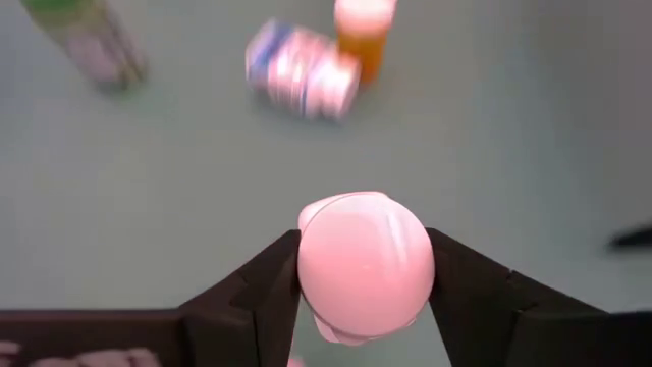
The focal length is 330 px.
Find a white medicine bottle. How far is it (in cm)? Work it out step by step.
Location: (364, 266)
Endpoints: (348, 193), (383, 335)
Apparent size = √((383 - 348)² + (335 - 193)²) = 146 px
True size ≈ 3.9 cm
Distance = focal length · true size / apparent size = 330 · 3.9 / 146 = 8.8 cm
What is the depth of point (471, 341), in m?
0.073
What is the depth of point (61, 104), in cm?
27.6
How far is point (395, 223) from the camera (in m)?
0.092
